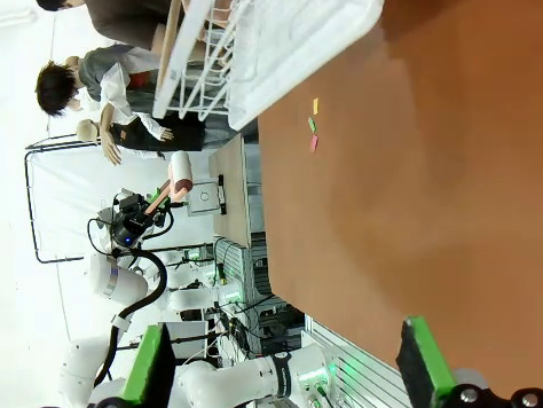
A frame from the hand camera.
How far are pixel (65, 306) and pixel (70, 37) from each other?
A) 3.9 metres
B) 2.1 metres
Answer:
B) 2.1 metres
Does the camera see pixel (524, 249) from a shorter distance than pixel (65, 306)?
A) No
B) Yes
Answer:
B) Yes
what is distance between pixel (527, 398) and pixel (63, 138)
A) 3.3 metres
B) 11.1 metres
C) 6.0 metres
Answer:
A) 3.3 metres
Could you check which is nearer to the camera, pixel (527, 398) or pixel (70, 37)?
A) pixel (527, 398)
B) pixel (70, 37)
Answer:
A) pixel (527, 398)
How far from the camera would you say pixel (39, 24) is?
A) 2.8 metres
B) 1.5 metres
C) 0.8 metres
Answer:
A) 2.8 metres
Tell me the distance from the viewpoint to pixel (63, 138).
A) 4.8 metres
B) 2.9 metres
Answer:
B) 2.9 metres
